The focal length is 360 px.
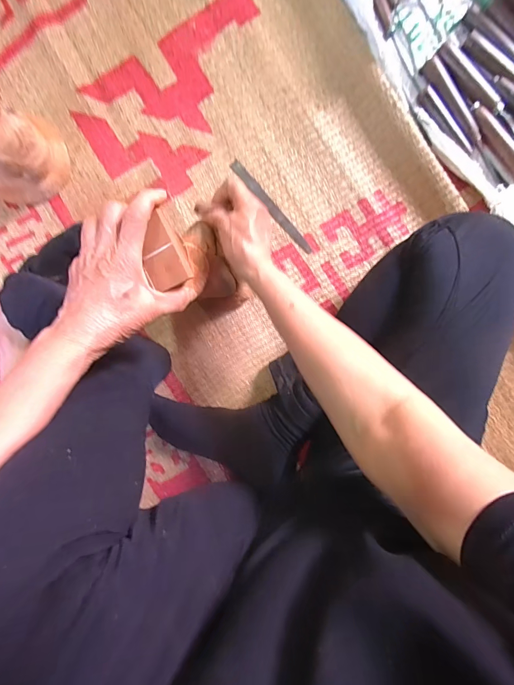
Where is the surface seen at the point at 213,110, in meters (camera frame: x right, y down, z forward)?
(-0.059, -0.313, 0.486)

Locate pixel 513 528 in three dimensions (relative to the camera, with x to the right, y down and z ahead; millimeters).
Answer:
(131, 95, 184)

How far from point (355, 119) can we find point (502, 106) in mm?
178

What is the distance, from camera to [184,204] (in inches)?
19.57

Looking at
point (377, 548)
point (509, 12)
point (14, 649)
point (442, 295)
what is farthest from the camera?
point (509, 12)

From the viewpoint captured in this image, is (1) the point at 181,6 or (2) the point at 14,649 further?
(1) the point at 181,6

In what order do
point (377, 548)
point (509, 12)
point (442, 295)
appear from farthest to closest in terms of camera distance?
point (509, 12) → point (442, 295) → point (377, 548)

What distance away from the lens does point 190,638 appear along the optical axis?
0.224 metres

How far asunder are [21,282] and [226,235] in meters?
0.239

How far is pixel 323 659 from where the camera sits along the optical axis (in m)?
0.179

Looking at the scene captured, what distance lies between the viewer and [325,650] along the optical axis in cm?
18.2

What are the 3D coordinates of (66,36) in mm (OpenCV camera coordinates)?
(-255, -408, 481)

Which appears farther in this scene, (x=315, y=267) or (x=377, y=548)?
(x=315, y=267)

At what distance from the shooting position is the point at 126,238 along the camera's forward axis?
311 mm

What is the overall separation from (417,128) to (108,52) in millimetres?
421

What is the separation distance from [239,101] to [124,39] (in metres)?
0.176

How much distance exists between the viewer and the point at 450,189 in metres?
0.455

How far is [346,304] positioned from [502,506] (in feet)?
0.912

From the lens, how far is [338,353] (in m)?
0.334

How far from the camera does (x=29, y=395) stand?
0.884ft

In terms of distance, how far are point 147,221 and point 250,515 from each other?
0.301 m

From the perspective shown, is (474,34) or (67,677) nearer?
(67,677)

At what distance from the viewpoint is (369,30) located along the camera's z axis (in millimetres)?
431
